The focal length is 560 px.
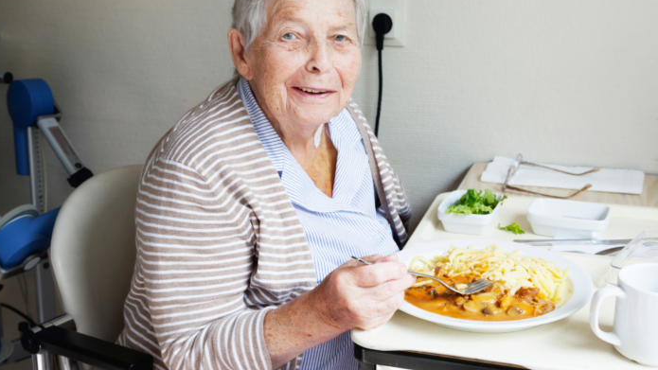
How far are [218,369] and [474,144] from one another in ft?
3.55

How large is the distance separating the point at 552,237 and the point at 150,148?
1.47 m

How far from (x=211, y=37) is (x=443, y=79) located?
779mm

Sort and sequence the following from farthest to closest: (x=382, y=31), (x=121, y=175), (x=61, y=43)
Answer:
(x=61, y=43) > (x=382, y=31) > (x=121, y=175)

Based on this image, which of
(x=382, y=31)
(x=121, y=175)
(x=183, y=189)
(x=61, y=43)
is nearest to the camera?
(x=183, y=189)

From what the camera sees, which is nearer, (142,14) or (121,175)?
(121,175)

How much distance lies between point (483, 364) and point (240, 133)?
552 mm

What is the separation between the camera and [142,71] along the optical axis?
6.50 ft

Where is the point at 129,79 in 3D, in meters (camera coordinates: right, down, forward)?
(-0.72, -0.38, 2.01)

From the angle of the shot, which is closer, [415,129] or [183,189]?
[183,189]

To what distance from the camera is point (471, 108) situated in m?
1.65

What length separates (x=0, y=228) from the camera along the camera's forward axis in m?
1.38

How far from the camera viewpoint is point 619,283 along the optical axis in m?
0.66

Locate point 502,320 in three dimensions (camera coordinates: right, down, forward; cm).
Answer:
(23, 18, 75)

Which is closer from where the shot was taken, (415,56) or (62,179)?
(415,56)

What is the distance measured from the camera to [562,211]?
1202 millimetres

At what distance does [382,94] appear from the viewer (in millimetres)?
1731

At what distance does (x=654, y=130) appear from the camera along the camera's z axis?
1.52 m

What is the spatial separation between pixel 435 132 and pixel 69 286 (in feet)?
3.58

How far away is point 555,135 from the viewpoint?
1601mm

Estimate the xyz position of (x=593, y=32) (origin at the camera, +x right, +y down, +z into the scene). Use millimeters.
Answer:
(699, -404, 1491)

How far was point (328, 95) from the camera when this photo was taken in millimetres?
1058

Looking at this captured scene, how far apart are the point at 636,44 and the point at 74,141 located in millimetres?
1918
